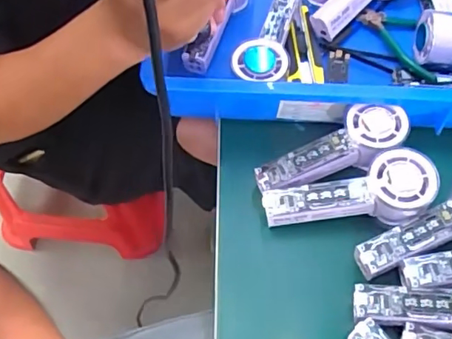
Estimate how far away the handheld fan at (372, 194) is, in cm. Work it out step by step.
Edges: (268, 226), (437, 170)
Physical size ≈ 15.8 cm
Apparent size = √((437 - 268)² + (226 - 170)²) = 178 px
Focal length ≈ 530 px
Distance from the camera = focal length × physical size / apparent size = 530 × 15.8 / 178 = 47.0 cm
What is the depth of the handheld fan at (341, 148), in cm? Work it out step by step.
Edges: (260, 191), (394, 105)
Physical size ≈ 14.8 cm
Apparent size = √((394 - 260)² + (191 - 105)²) = 159 px
Distance from the camera = focal length × physical size / apparent size = 530 × 14.8 / 159 = 49.3 cm
